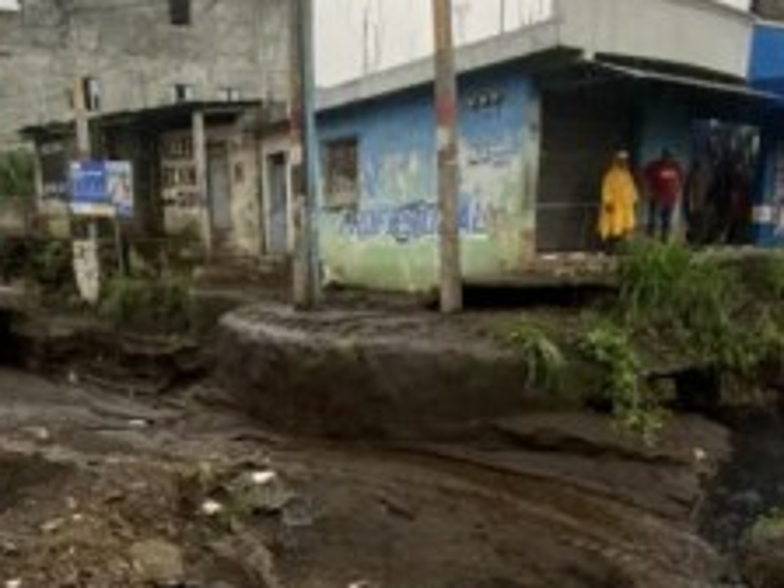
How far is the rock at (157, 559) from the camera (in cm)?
545.3
